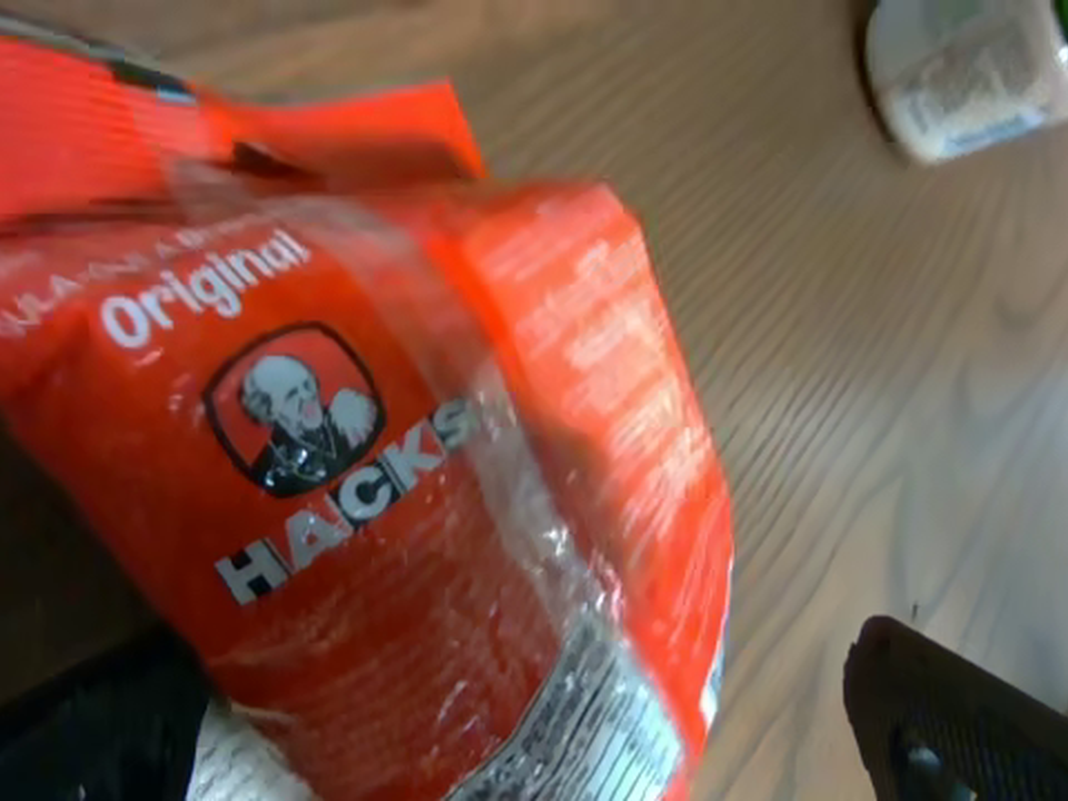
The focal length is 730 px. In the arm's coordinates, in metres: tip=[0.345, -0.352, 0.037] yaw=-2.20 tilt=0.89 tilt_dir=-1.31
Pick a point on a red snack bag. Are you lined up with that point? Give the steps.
Red snack bag: pixel (321, 348)
Where the gripper would land if it went straight down: (513, 657)
Error right in the picture ~ -0.029 m
Error up in the picture ~ 0.037 m
Picture right, in the arm's axes = (cos(yaw), sin(yaw)) = (cos(-2.20), sin(-2.20)) = (-0.589, -0.808)
Picture up, in the arm's axes = (-sin(yaw), cos(yaw)) = (0.808, -0.589)
Move = error right * picture right + error up * picture up = -0.029 * (-0.589, -0.808) + 0.037 * (0.808, -0.589) = (0.047, 0.002) m
New position = tip + move = (0.345, -0.352) + (0.047, 0.002) = (0.392, -0.350) m
Length of the move = sqrt(0.047**2 + 0.002**2) = 0.047 m
Lined up (within 0.02 m)? 0.047 >= 0.02, so no
